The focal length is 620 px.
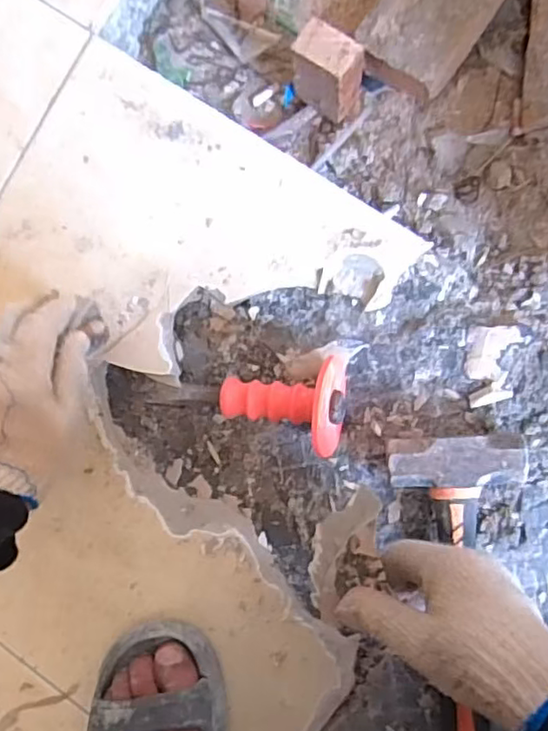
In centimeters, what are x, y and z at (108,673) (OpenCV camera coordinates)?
(-14.2, 26.3, 49.6)

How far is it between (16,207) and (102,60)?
14.7 cm

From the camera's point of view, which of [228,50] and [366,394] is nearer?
[366,394]

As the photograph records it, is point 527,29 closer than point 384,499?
No

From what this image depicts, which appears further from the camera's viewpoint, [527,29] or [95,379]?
[527,29]

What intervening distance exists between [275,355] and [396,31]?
297mm

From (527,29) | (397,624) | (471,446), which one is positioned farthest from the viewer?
(527,29)

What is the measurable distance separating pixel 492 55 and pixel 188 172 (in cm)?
30.2

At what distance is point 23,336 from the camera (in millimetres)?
430

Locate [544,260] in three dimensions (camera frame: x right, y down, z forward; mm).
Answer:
(243, -91, 598)

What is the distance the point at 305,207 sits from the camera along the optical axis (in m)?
0.536

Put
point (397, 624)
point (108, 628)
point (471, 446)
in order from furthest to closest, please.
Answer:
point (108, 628), point (471, 446), point (397, 624)

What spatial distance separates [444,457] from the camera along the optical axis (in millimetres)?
477

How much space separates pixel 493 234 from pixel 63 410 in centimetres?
42.9

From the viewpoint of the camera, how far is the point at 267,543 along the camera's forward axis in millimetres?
523

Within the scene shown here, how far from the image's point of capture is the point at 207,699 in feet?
1.571

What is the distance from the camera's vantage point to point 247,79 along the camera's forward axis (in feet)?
2.111

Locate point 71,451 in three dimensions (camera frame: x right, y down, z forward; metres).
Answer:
(-0.178, 0.076, 0.533)

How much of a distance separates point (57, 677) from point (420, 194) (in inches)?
21.78

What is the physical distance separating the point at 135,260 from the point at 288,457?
215mm

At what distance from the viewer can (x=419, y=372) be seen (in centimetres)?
52.3

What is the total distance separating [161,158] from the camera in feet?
1.818

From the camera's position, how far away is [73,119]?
1.862 feet
